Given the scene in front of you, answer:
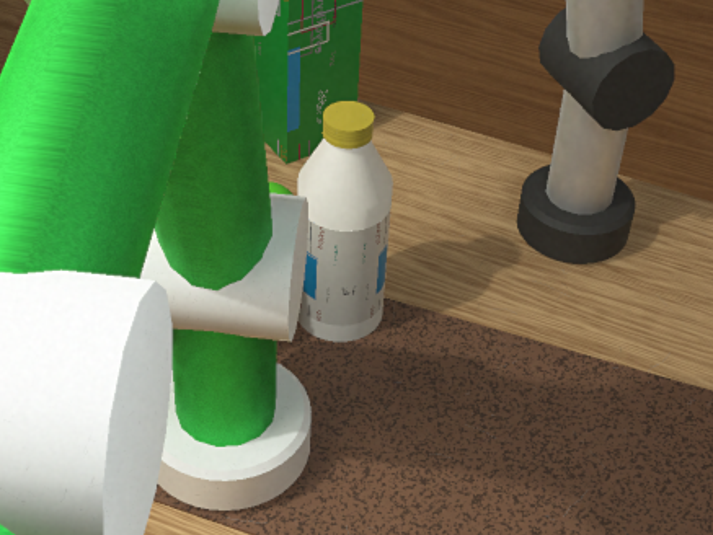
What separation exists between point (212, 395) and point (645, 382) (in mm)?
292

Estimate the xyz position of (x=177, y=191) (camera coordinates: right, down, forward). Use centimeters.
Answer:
(-7.8, -3.3, 57.4)

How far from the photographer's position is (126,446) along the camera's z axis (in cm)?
32.7

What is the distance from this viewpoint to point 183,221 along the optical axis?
0.597 meters

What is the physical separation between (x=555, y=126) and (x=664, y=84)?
5.152 feet

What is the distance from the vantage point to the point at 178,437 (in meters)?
0.753

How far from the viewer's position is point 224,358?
0.700 meters

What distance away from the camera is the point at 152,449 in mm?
362

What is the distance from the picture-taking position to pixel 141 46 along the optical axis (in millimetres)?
390

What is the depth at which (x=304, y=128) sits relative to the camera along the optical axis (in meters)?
0.985

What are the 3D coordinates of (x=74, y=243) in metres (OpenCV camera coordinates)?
(-0.075, -0.006, 0.347)

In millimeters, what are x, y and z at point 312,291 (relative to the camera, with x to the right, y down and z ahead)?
(-28, 15, 840)

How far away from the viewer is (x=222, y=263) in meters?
0.634

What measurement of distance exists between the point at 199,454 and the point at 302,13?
33.3 cm

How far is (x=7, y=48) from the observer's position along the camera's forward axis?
1.098 m
